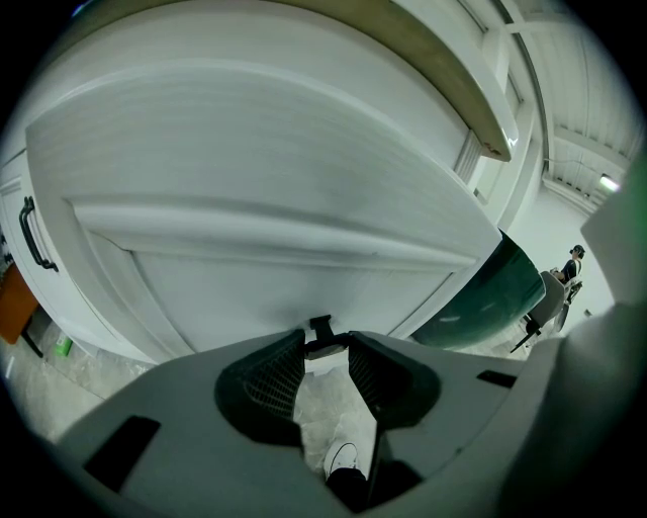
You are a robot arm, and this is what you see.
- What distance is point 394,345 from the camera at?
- 6.6 cm
